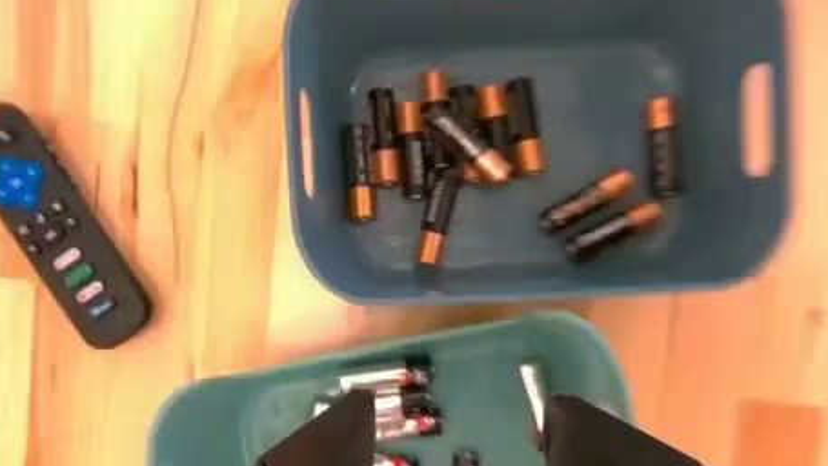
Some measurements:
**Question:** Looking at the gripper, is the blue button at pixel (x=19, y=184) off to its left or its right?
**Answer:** left

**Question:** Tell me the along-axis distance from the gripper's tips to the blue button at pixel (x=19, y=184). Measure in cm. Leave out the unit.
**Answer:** 20.9

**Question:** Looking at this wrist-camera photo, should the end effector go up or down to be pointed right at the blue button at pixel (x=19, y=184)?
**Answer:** up

